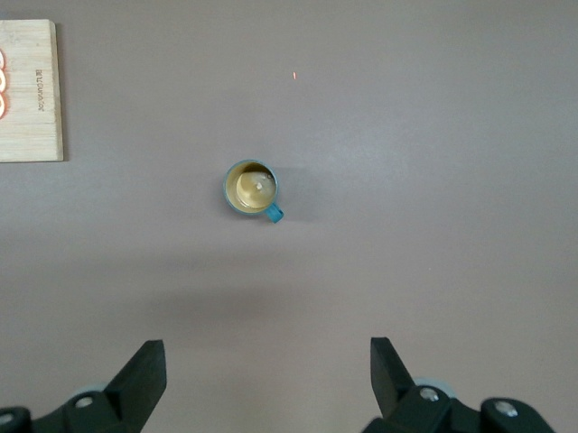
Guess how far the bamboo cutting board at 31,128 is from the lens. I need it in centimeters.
61.3 centimeters.
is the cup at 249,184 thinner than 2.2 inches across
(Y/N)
N.
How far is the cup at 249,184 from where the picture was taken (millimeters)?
622 millimeters.
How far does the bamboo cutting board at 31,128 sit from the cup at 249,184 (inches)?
15.7 inches.
